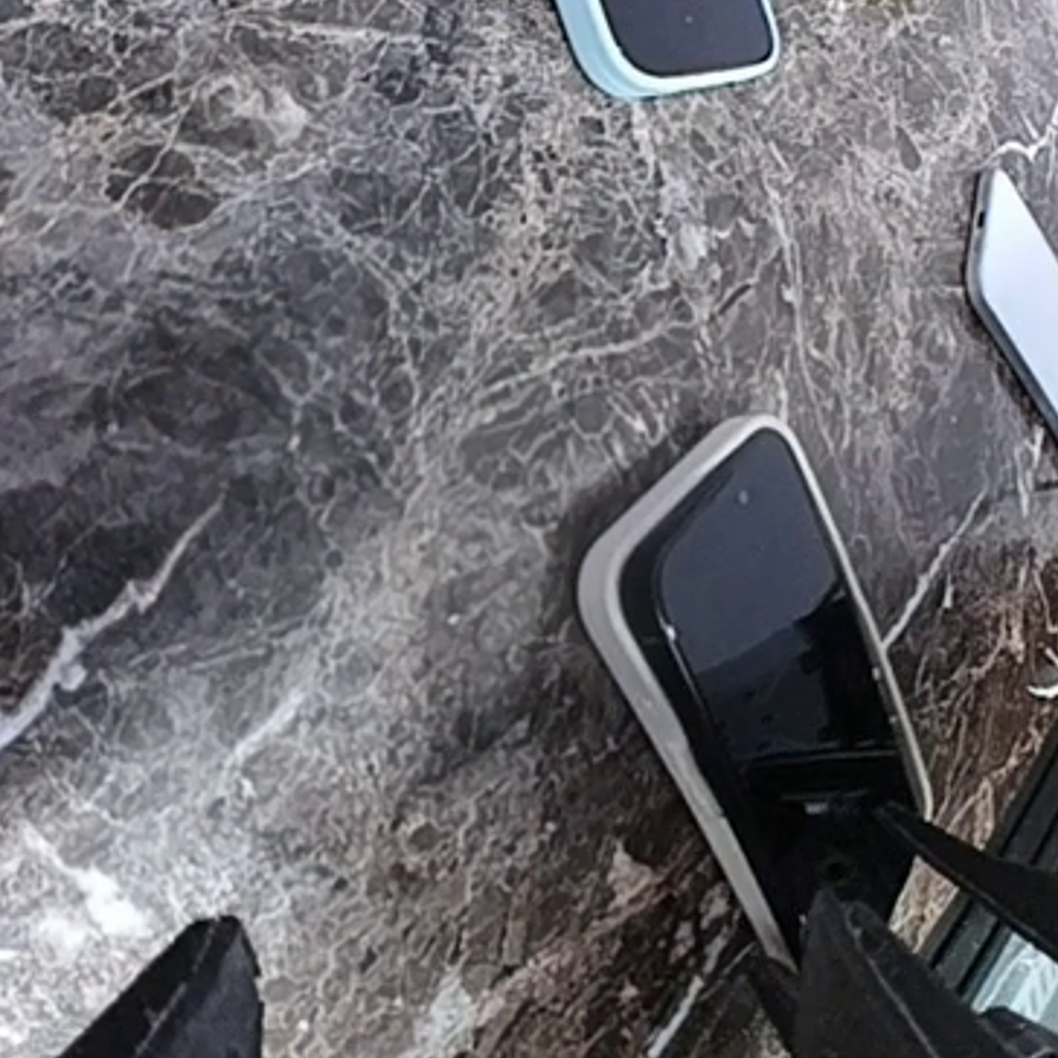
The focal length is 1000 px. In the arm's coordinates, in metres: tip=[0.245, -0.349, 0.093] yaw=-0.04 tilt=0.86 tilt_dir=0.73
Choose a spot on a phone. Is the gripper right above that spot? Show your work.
Phone: pixel (765, 608)
Where the gripper would land: (222, 815)
Offset right in the image ≈ 0.127 m
Offset up in the image ≈ 0.031 m
Image right, in the arm's axes = (cos(yaw), sin(yaw)) = (cos(-0.04), sin(-0.04)) = (0.999, -0.040)
Image up, in the arm's axes = (-sin(yaw), cos(yaw)) = (0.040, 0.999)
Move = offset right * image right + offset up * image up = 0.127 * (0.999, -0.040) + 0.031 * (0.040, 0.999) = (0.128, 0.026) m
Target = tip + move = (0.245, -0.349) + (0.128, 0.026) = (0.373, -0.323) m
Distance to move = sqrt(0.128^2 + 0.026^2) = 0.131 m
Lined up (within 0.02 m)? 0.131 >= 0.02, so no
